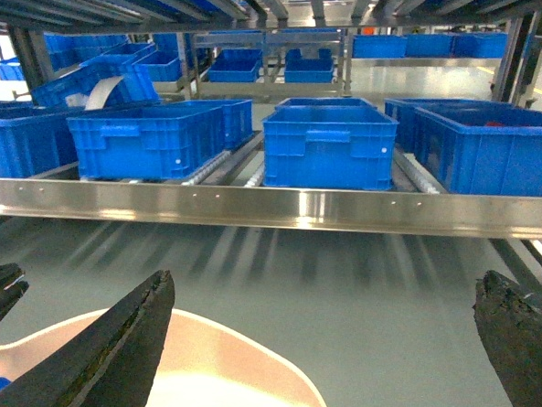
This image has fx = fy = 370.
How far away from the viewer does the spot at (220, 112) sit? 134.4 centimeters.
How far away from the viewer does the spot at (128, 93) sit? 155.5 centimeters.
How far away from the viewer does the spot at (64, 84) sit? 139.2 centimeters.
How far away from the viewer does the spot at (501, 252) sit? 140.3 centimeters.
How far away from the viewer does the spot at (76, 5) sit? 115.7 centimeters.
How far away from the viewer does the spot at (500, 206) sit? 78.9 centimeters.
